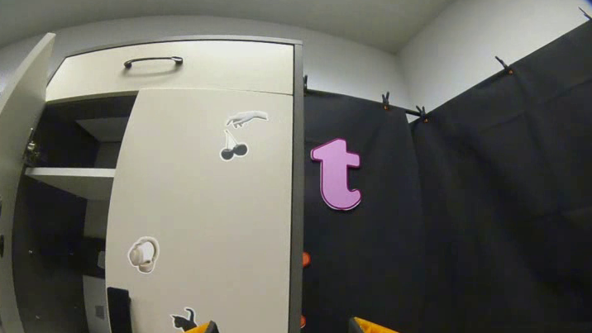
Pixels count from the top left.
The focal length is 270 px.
[request] Depth difference? the spot at pixel (103,210) vs. the cabinet @ (212,63).
[reply] by 135mm
[request] nearer the camera? the spot at pixel (482,181) or the spot at pixel (121,207)
[reply] The spot at pixel (121,207) is in front.
[request] Measure how far the spot at pixel (174,116) and the cabinet @ (212,63) are from each other.
[reply] ~144mm
[request] The spot at pixel (325,319): more than 1000mm from the lens or not? Write 1 for yes and 0 for no.
[reply] 0
[request] Is it the spot at pixel (167,16) or the spot at pixel (174,116) that's closer to the camera?
[reply] It looks like the spot at pixel (174,116) is nearer.
[request] depth of the spot at pixel (356,311)
[reply] About 695mm from the camera.
[request] How far from the spot at pixel (325,319) is the spot at pixel (356,311)?
[reply] Somewhere around 111mm.
